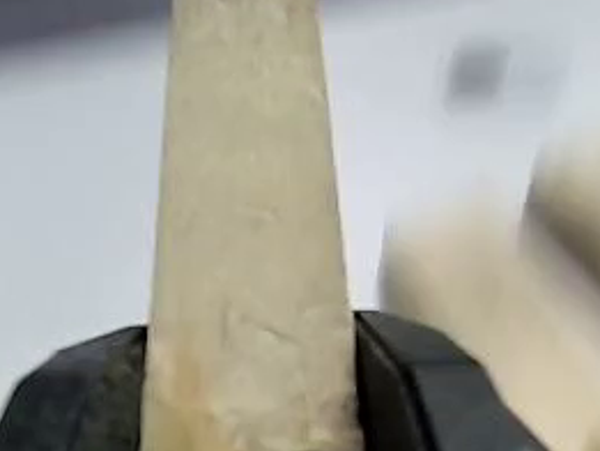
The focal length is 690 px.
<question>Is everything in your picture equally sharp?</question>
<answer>No, the things on the right and in the background are much blurrier than the bar and jaws in front.</answer>
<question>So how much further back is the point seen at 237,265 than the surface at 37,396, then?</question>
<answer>The point seen at 237,265 is 31 mm farther back.</answer>
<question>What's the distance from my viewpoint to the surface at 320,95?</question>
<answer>Roughly 122 mm from the viewpoint.</answer>
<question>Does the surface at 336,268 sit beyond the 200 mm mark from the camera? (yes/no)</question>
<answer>No</answer>
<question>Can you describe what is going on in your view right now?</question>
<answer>A long, pale bar with a slightly rough surface runs up the view between two black jaws at the bottom. Behind it is a whitish surface with a blurred dark grey patch on it. On the right there are some blurred beige shapes that are hard to identify.</answer>
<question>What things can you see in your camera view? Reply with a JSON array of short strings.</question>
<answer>["long cream-coloured bar", "two black gripper jaws", "blurred beige shapes", "pale white surface", "blurred dark grey patch"]</answer>
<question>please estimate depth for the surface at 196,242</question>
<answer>The depth is 100 mm.</answer>
